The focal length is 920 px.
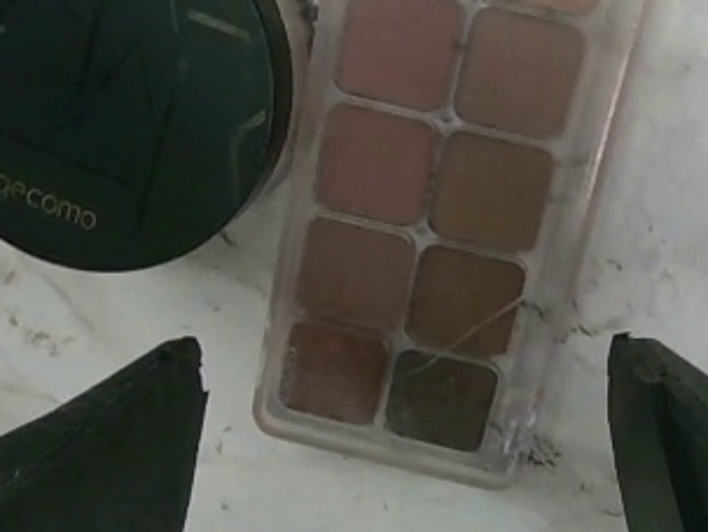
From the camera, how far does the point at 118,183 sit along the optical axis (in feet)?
0.486

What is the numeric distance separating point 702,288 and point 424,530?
0.076 meters

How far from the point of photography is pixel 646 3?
0.149 meters

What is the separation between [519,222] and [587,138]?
0.019 metres

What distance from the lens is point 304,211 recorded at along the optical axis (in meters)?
0.169

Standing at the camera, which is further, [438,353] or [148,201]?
[438,353]

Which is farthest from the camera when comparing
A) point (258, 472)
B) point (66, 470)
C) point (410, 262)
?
point (258, 472)

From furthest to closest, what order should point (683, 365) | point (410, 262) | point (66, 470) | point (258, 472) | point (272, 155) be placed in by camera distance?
point (258, 472), point (410, 262), point (272, 155), point (683, 365), point (66, 470)

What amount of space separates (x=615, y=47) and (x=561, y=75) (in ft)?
0.033

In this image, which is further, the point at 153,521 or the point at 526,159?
the point at 526,159

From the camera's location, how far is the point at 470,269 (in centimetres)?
16.6

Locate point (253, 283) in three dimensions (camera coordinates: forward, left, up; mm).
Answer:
(180, 19, -3)

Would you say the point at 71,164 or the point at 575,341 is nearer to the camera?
the point at 71,164

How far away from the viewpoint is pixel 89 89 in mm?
144

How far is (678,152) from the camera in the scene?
15.6cm

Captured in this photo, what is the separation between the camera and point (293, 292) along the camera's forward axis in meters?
0.175

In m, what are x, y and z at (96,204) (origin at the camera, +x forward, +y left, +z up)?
(0.150, 0.041, 0.010)

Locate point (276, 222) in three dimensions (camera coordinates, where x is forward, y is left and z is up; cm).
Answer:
(17.5, 1.4, 0.8)

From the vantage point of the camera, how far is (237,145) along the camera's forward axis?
142 millimetres

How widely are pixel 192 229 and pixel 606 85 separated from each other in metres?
0.073

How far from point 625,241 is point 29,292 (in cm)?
11.7

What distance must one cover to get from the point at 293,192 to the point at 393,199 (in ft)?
0.060

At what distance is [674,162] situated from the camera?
156 millimetres
